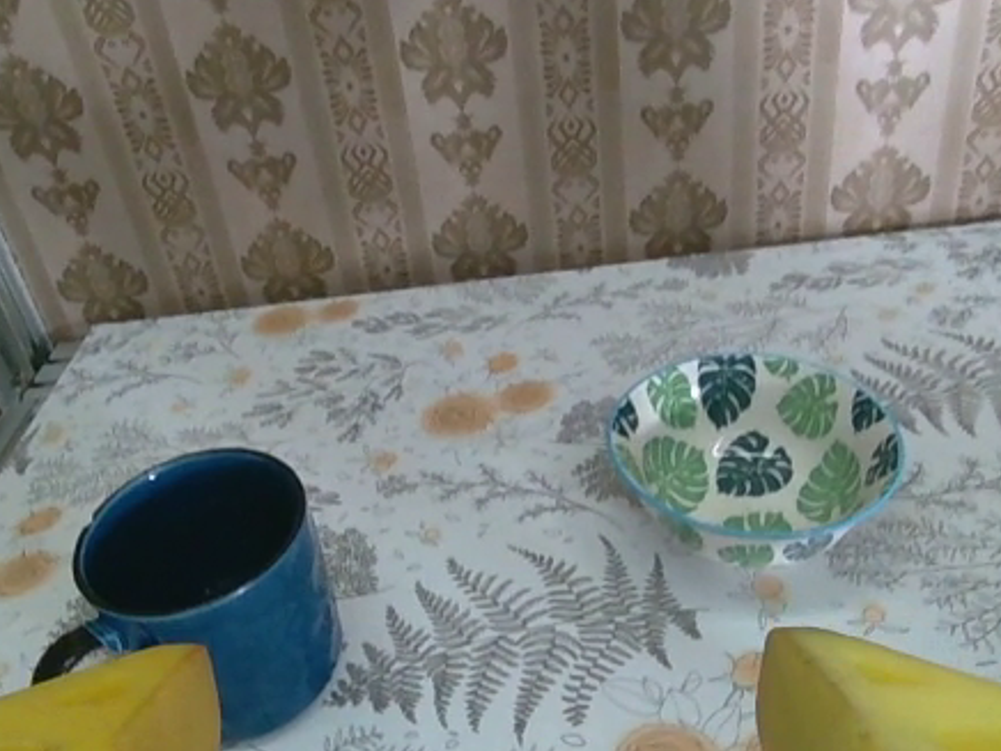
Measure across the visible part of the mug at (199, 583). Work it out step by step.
Physical span ≈ 10.6 cm
Edge pixels: (77, 545), (337, 627)
Span in pixels = √((337 − 77)² + (627 − 545)²) = 273 px
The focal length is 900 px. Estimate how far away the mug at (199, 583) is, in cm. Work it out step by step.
Distance from the camera = focal length × physical span / span in pixels = 900 × 10.6 / 273 = 34.9 cm
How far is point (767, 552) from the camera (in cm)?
35.3
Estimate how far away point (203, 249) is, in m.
0.652
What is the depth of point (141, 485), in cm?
36.6
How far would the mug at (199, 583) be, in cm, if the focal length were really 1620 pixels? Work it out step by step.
Distance from the camera = focal length × physical span / span in pixels = 1620 × 10.6 / 273 = 62.9 cm
